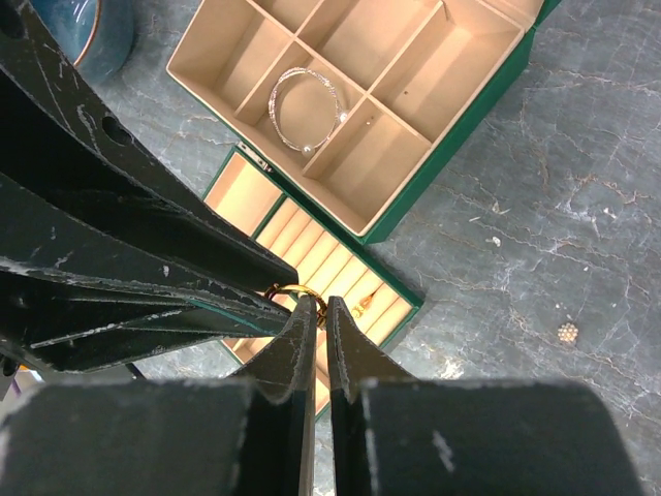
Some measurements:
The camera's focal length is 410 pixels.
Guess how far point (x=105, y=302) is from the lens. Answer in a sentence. In camera coordinates, point (x=105, y=302) has a depth of 12 cm.
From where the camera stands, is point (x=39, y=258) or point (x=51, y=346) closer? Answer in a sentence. Comparing how far point (x=39, y=258) and point (x=51, y=346) are from the camera, the nearer is point (x=39, y=258).
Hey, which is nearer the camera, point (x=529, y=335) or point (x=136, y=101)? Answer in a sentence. Weighing point (x=529, y=335) against point (x=136, y=101) for camera distance, the nearer is point (x=529, y=335).
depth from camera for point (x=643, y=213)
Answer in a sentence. Point (x=643, y=213) is at a depth of 27 cm.
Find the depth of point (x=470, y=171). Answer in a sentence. Seen from the camera, point (x=470, y=171) lies at a depth of 31 cm.
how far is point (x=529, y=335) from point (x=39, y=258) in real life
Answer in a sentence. The real-world distance between point (x=39, y=258) and point (x=529, y=335) is approximately 31 cm.
